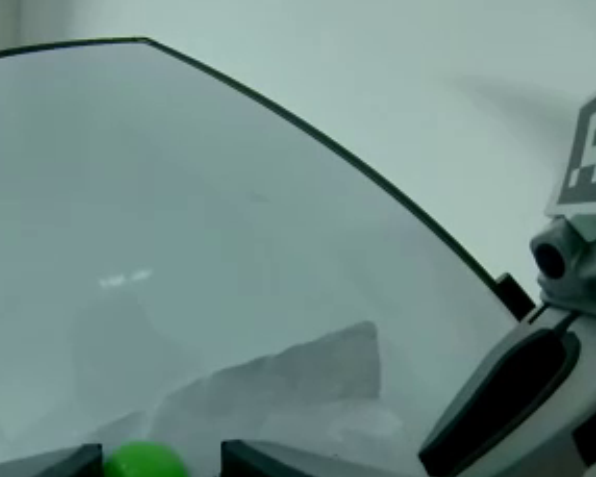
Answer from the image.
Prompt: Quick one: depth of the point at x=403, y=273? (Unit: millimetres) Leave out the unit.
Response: 254

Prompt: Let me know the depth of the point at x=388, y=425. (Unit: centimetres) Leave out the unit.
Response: 13.8

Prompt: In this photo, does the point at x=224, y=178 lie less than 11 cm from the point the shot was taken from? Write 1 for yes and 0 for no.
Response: 0

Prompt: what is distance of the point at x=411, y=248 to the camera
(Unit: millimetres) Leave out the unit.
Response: 291

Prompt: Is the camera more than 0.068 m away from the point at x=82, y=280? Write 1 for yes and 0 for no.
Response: 1

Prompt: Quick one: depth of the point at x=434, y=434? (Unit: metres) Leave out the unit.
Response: 0.153

